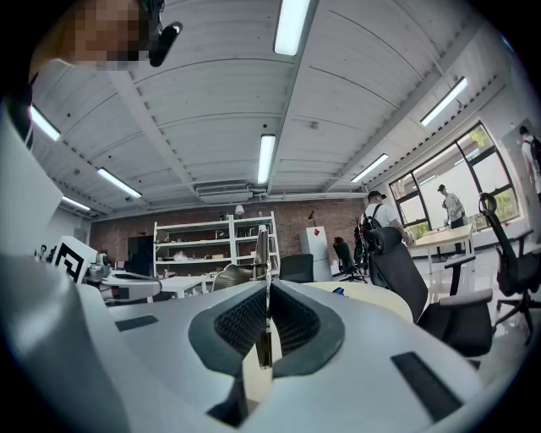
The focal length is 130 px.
The distance separating the surface at (237,194) and the surface at (303,234) is roughly 2.0 m.
The distance separating the surface at (301,194) and the surface at (192,289) is roughly 3.7 m.
The distance separating the surface at (240,174) and the surface at (351,131) is roughly 2.5 m.
The depth gap between the surface at (288,143) and the farther surface at (240,174) is 0.7 m.
Comparing the surface at (192,289) and the surface at (301,194), the more distant object is the surface at (301,194).
Looking through the camera, the surface at (237,194) is about 3.1 m away.
